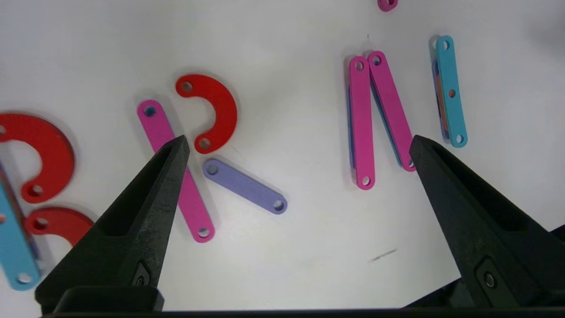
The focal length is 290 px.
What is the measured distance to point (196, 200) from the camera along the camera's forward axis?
0.812 feet

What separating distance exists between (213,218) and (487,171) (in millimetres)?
320

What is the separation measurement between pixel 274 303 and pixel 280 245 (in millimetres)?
62

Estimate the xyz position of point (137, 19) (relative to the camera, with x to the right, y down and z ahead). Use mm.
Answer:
(-116, -111, 229)

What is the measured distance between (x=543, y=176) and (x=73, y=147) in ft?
1.709

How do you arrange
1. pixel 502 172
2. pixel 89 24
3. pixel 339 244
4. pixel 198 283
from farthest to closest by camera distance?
pixel 502 172
pixel 339 244
pixel 198 283
pixel 89 24

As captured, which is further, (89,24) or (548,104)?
(548,104)

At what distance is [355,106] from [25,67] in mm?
272

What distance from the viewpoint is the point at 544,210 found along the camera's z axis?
36.7 centimetres

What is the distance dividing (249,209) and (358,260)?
13.5cm

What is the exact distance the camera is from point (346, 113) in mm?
283

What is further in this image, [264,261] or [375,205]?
[375,205]

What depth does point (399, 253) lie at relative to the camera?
319 mm

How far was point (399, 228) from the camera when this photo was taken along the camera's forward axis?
1.033ft

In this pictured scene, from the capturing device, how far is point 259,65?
0.844 feet

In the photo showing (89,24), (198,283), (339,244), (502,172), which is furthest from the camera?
(502,172)

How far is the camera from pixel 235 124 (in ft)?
0.824

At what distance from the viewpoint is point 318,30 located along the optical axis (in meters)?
0.267

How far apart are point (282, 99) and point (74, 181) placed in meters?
0.189

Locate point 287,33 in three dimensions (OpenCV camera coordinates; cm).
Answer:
(0.7, -11.2, 26.0)

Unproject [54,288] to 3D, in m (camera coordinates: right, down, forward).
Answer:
(-0.050, 0.029, 0.062)

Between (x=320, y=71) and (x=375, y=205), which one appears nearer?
(x=320, y=71)

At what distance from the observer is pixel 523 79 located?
33.4 cm
